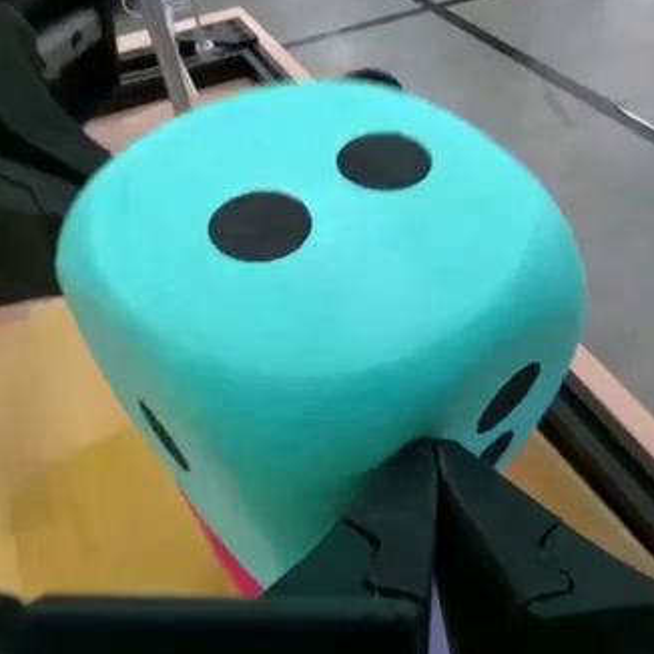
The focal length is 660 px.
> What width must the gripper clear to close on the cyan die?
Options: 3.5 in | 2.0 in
3.5 in
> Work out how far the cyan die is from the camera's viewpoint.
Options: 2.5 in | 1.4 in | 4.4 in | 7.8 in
4.4 in
